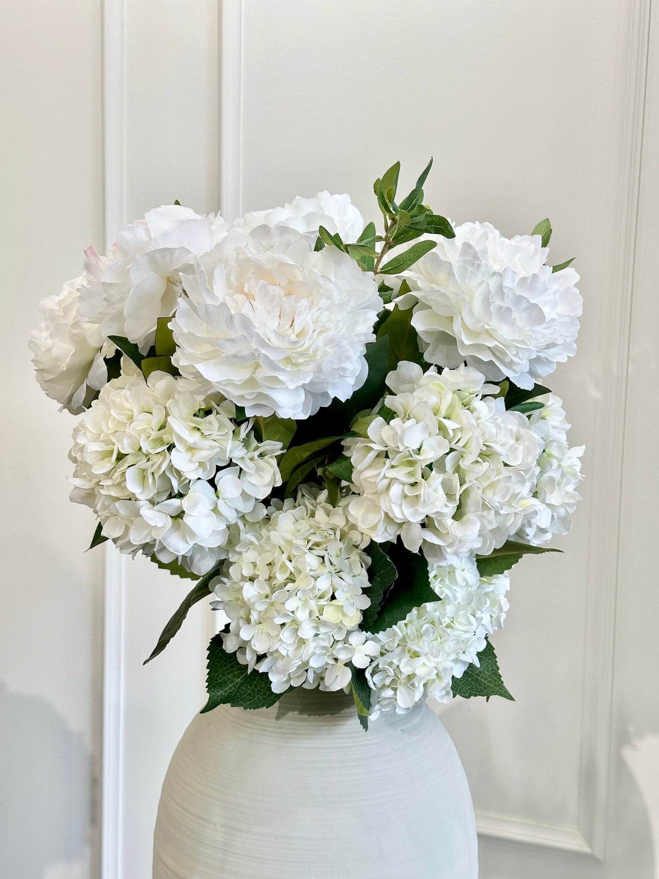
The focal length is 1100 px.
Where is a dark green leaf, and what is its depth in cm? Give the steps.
Position in the image: (184, 610)
Edge pixels: (145, 664), (220, 562)
Size in the image = √((220 - 145)² + (664 - 562)²) = 127 px
Real size ≈ 11.7 cm
Depth = focal length · real size / size in the image = 1100 · 11.7 / 127 = 101.3 cm
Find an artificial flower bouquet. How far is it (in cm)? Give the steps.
Position in the image: (325, 433)
Edge pixels: (92, 249), (505, 591)
Size in the image = √((505 - 92)² + (591 - 249)²) = 536 px
Real size ≈ 44.3 cm
Depth = focal length · real size / size in the image = 1100 · 44.3 / 536 = 90.9 cm
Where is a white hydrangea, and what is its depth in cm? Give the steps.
Position in the image: (169, 469)
Edge pixels: (83, 418), (259, 517)
Size in the image = √((259 - 83)² + (517 - 418)²) = 202 px
Real size ≈ 16.2 cm
Depth = focal length · real size / size in the image = 1100 · 16.2 / 202 = 88.2 cm
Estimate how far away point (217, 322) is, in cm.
83.3
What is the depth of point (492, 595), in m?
1.025
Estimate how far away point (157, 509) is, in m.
0.868
